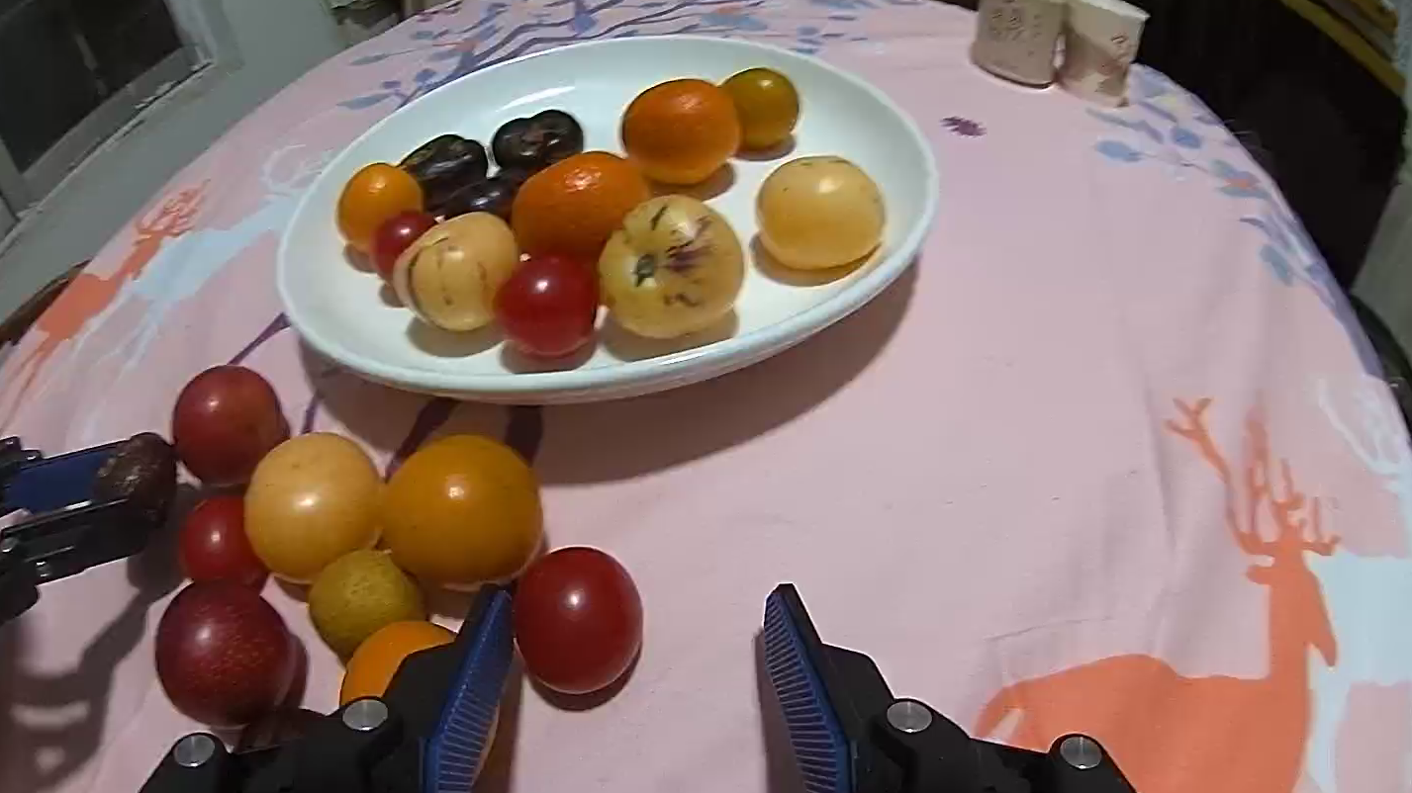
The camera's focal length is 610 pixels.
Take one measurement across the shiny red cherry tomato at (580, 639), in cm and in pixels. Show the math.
Actual span ≈ 3.2 cm
Opposite edges: (572, 546), (586, 696)
Span in pixels = sqrt((586 - 572)^2 + (696 - 546)^2) = 151 px
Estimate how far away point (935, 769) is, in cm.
6.4
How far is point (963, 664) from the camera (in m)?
0.12
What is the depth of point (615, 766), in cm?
11.8
